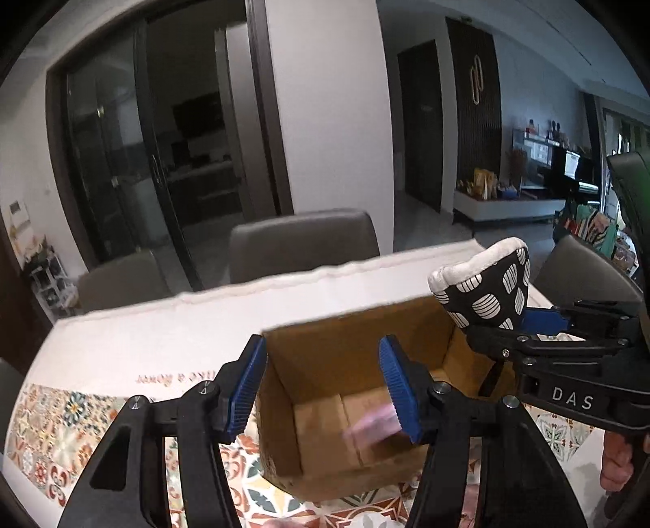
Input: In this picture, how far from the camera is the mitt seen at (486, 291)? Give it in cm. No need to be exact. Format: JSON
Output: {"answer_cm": 12}
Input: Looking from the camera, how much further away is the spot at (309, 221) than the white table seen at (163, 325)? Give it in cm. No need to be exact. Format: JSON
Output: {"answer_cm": 12}
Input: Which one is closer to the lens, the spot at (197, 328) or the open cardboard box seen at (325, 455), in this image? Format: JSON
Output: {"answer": "open cardboard box seen at (325, 455)"}
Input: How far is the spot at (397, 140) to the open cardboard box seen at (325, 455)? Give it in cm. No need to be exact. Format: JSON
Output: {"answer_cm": 363}
